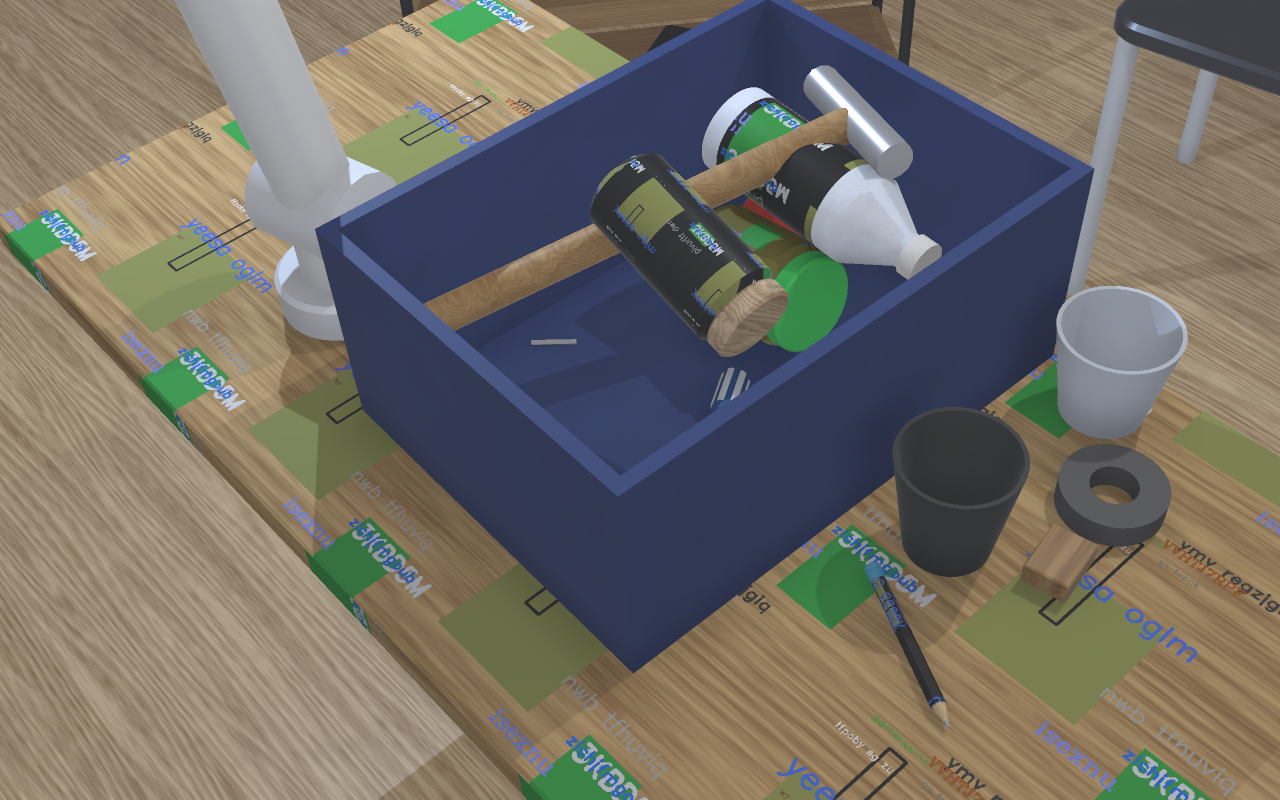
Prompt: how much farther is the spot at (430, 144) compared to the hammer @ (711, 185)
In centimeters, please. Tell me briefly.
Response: Something like 28.9cm.

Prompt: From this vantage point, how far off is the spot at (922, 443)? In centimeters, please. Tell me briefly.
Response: Somewhere near 95.1cm.

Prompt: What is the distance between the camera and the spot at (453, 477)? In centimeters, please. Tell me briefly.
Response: Close to 99.5cm.

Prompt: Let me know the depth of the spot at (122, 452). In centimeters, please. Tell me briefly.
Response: That's 206.0cm.

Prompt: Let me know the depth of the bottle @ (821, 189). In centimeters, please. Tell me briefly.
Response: 99.1cm, roughly.

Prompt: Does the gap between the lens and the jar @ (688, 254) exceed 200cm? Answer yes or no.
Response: no

